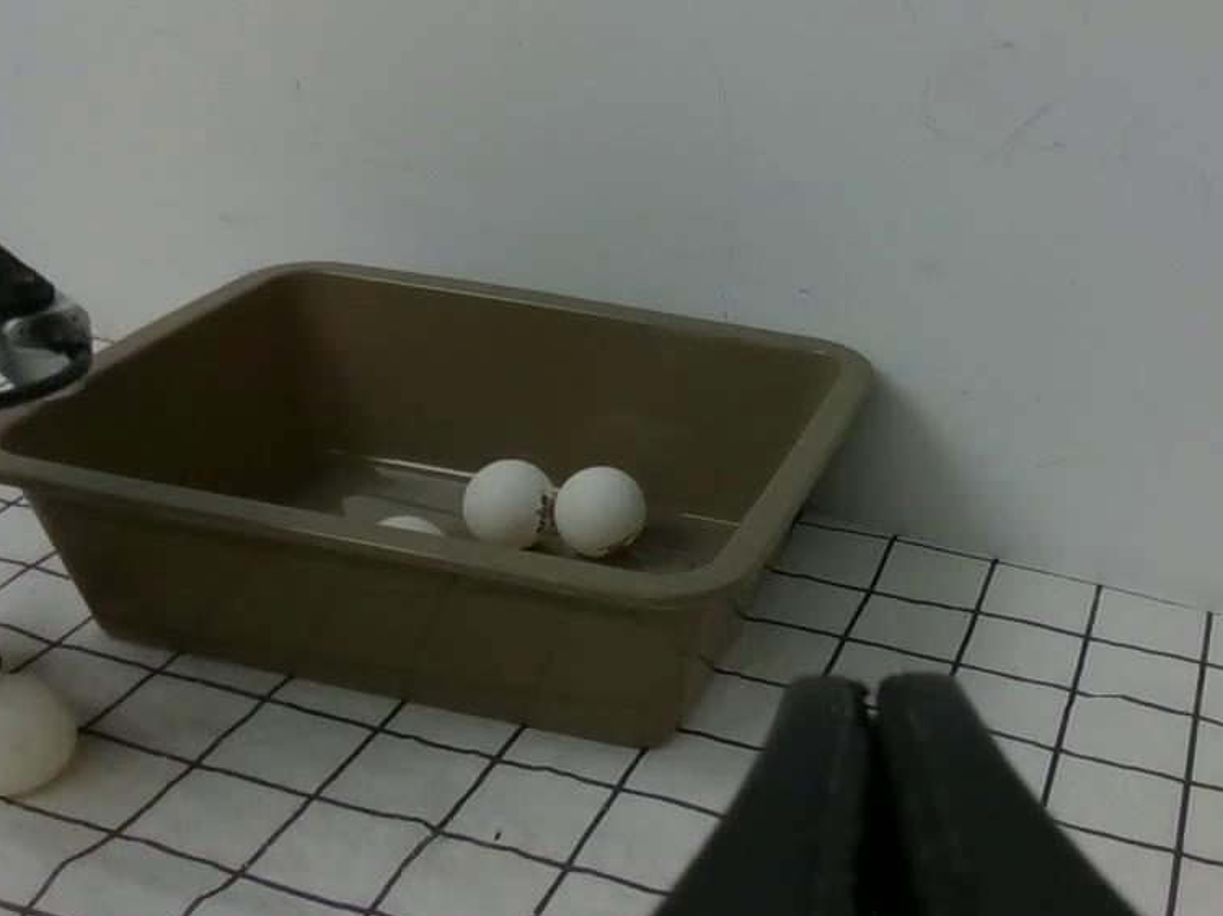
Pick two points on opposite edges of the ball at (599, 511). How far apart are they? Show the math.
Physical size ~ 3.9 cm
Edge pixels: (568, 480), (631, 543)
Apparent size = sqrt((631 - 568)**2 + (543 - 480)**2) = 89 px
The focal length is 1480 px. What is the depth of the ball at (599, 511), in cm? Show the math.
Depth = focal length * physical size / apparent size = 1480 * 3.9 / 89 = 64.9 cm
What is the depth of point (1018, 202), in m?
0.61
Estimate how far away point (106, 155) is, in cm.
79.5
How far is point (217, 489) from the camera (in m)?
0.66
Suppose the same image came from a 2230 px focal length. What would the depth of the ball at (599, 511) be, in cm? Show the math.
Depth = focal length * physical size / apparent size = 2230 * 3.9 / 89 = 97.7 cm
